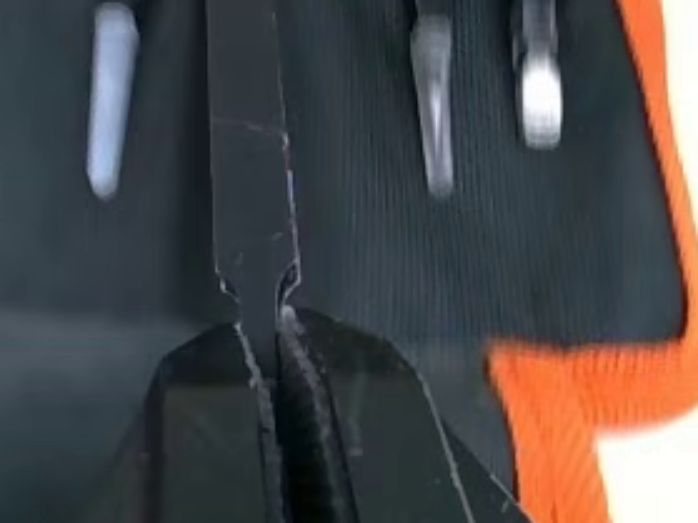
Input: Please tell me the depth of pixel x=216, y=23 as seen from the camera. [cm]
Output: ~13.3 centimeters
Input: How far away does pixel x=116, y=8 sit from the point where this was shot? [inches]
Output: ~5.5 inches
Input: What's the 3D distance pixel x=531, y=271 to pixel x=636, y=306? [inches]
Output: ~0.6 inches
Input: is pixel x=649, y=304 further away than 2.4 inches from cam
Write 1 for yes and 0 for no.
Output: 1
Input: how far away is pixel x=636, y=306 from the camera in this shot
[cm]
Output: ~14.5 centimeters
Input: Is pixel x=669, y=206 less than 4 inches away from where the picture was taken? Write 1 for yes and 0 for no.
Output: 0
